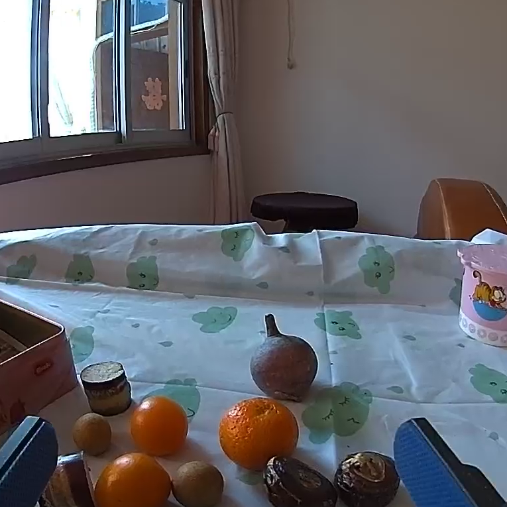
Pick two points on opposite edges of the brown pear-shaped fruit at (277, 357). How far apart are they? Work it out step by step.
True span ≈ 4.6 cm
Endpoints: (255, 350), (317, 370)
Span in pixels = √((317 − 255)² + (370 − 350)²) = 65 px
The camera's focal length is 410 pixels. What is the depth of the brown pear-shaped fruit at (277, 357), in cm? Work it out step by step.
Distance from the camera = focal length × true span ÷ span in pixels = 410 × 4.6 ÷ 65 = 29.0 cm
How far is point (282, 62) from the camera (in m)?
2.297
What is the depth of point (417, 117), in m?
2.051
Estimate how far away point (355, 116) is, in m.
2.224
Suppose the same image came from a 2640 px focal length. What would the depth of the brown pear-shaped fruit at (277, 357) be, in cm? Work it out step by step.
Distance from the camera = focal length × true span ÷ span in pixels = 2640 × 4.6 ÷ 65 = 186.8 cm
